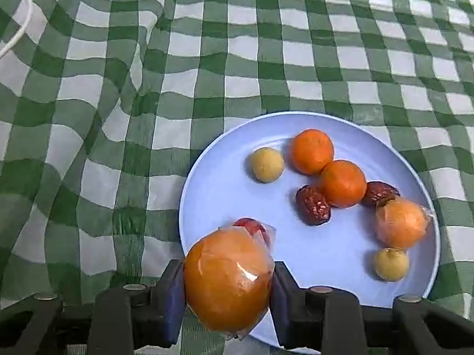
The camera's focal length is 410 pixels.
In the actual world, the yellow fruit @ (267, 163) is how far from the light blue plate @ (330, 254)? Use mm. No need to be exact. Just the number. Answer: 86
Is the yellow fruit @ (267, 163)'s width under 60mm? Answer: Yes
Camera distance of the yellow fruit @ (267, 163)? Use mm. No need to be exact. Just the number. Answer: 317
